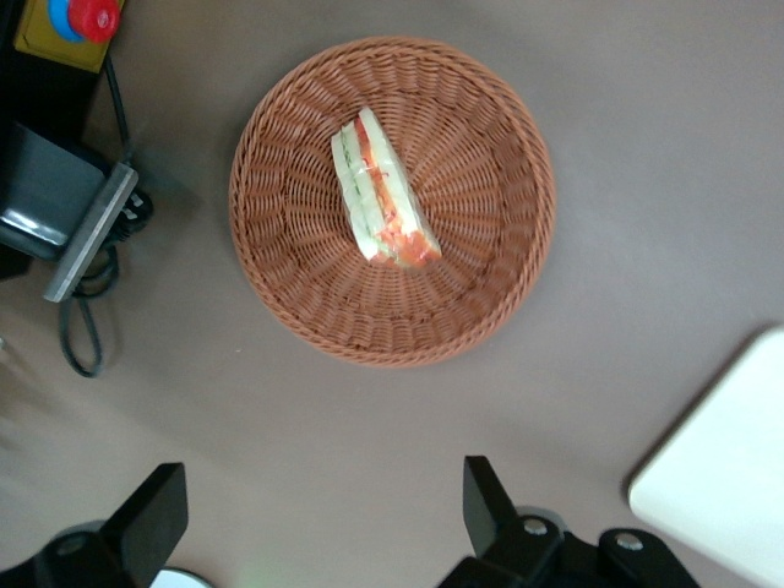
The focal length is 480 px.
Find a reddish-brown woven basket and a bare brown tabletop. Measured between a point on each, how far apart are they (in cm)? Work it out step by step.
Reddish-brown woven basket: pixel (488, 221), depth ≈ 46.6 cm
Bare brown tabletop: pixel (662, 184), depth ≈ 46.0 cm
Offset across the image ≈ 17.2 cm
Depth offset = 46.6 - 46.0 = 0.6 cm
Straight-line distance = √(offset across the image² + depth offset²) = √(17.2² + 0.6²) = 17.2 cm
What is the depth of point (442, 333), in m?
0.47
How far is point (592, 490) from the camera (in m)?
0.56
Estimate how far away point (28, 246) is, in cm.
43.7
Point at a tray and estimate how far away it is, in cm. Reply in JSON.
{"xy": [723, 478], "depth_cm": 53.8}
